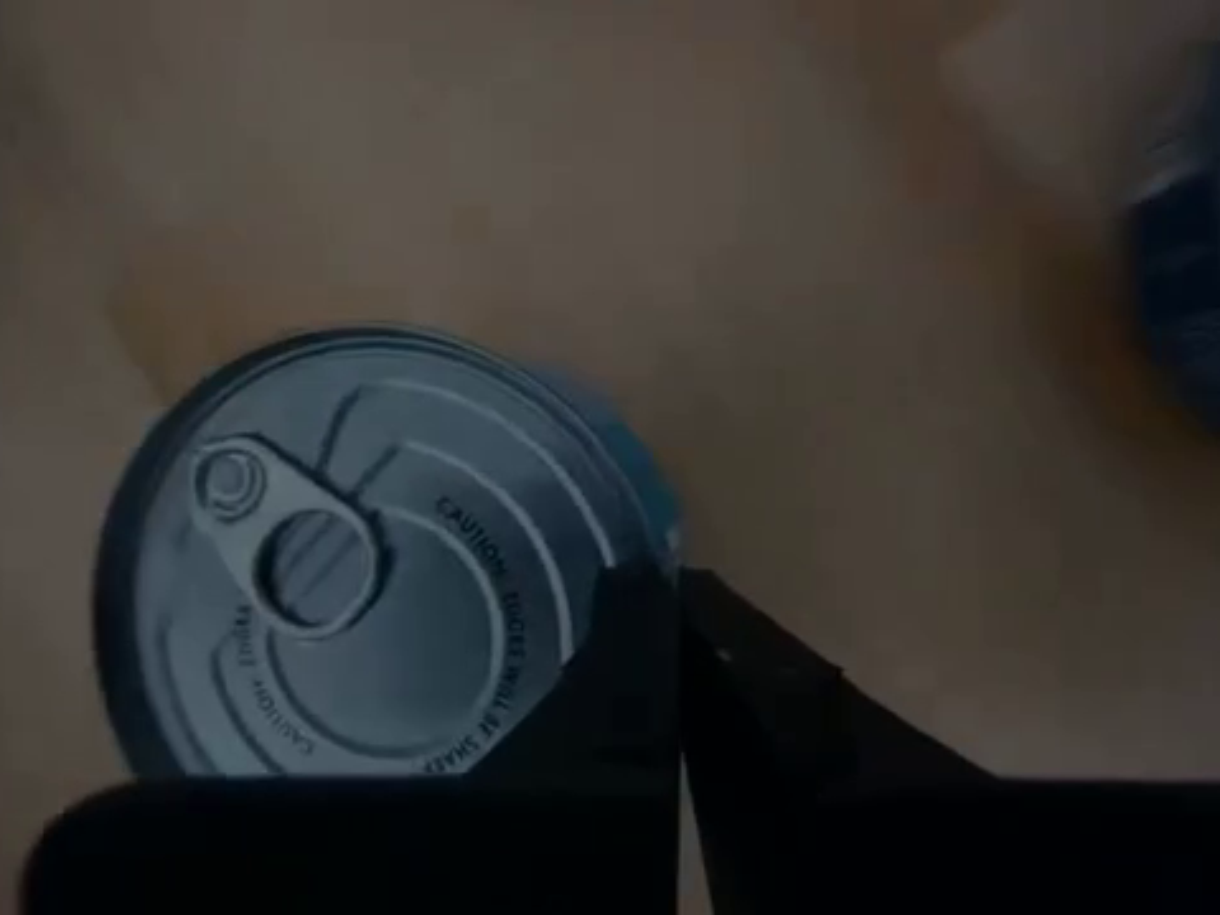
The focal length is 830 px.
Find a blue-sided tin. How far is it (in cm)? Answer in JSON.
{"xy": [390, 494], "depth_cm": 10.8}
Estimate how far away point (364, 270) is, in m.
0.14
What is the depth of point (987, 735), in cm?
13.9
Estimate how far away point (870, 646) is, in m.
0.14
